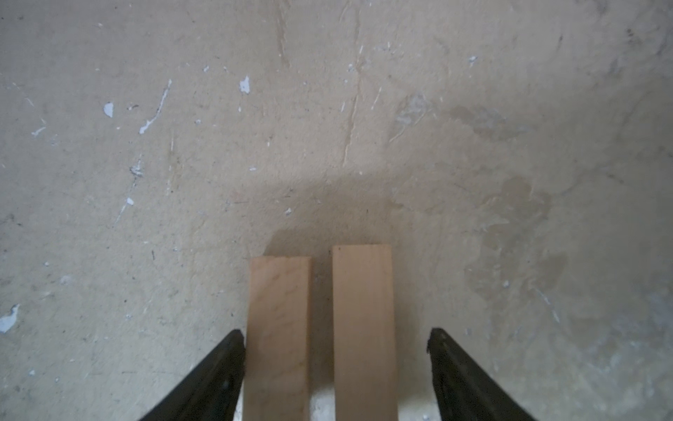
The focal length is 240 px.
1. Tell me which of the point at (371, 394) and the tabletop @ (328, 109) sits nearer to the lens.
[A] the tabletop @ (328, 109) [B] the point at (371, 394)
[B]
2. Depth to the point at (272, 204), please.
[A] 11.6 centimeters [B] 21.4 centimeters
[A]
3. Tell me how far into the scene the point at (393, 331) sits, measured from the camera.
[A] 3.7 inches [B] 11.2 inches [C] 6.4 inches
[A]
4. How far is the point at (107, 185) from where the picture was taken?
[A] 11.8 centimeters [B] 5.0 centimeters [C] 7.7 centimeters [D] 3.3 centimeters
[A]
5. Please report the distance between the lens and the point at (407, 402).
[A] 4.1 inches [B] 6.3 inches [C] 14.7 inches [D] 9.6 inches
[A]
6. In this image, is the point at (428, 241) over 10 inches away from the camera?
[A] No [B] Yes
[A]
